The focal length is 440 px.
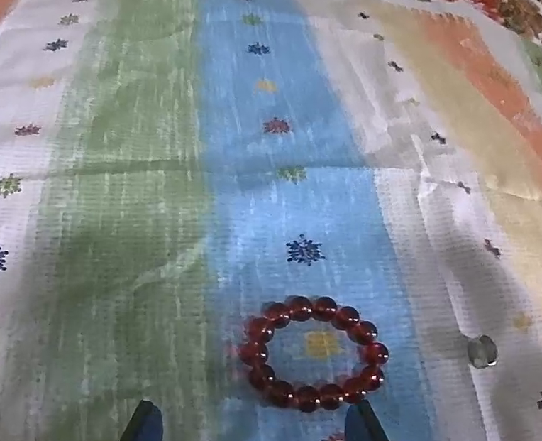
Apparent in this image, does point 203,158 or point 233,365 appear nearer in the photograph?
point 233,365

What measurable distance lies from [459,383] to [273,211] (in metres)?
0.15

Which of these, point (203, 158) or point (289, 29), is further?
point (289, 29)

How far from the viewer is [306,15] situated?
0.47m

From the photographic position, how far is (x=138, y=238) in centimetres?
24.4

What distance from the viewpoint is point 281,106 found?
0.34 meters

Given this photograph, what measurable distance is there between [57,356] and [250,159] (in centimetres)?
17.8

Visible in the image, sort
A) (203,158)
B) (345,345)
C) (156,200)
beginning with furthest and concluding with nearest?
(203,158), (156,200), (345,345)

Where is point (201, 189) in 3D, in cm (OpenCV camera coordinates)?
(-4.3, -2.0, 27.4)

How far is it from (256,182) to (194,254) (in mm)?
70

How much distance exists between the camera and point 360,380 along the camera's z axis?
0.691 feet

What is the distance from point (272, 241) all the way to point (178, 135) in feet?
0.36

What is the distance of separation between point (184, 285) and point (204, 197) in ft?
0.21

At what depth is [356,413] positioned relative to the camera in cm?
10.2

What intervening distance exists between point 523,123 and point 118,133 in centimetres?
43.6

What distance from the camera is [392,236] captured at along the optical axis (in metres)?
0.28

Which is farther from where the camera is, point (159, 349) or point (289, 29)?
point (289, 29)

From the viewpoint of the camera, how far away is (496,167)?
0.35m

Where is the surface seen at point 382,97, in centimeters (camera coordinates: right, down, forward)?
(10.1, -11.5, 38.2)

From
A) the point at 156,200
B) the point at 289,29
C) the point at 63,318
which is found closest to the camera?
the point at 63,318

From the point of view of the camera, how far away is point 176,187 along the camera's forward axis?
27.1 cm

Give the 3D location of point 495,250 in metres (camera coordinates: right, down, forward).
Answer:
(0.163, 0.015, 0.288)

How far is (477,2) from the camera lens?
2.188ft
